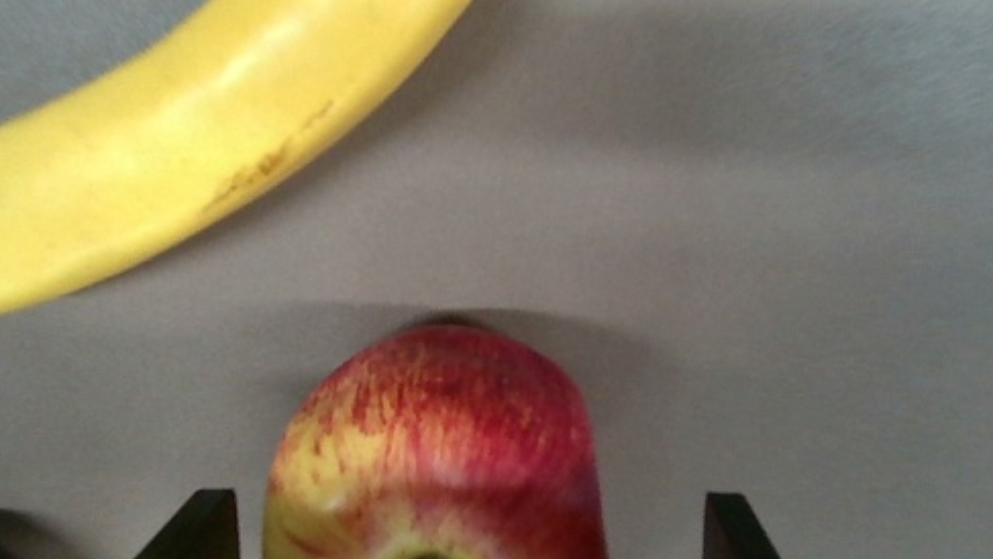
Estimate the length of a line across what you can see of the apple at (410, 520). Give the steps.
Actual span ≈ 6.0 cm
Opposite edges: (264, 520), (602, 520)
Span in the image = 602 - 264 = 338 px
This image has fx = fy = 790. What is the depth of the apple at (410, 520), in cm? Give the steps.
Distance from the camera = focal length · actual span / span in the image = 790 · 6.0 / 338 = 14.0 cm
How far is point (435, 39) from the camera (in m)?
0.149
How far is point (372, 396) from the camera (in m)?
0.141
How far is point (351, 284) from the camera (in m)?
0.186
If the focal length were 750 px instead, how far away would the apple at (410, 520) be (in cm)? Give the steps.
Distance from the camera = focal length · actual span / span in the image = 750 · 6.0 / 338 = 13.3 cm
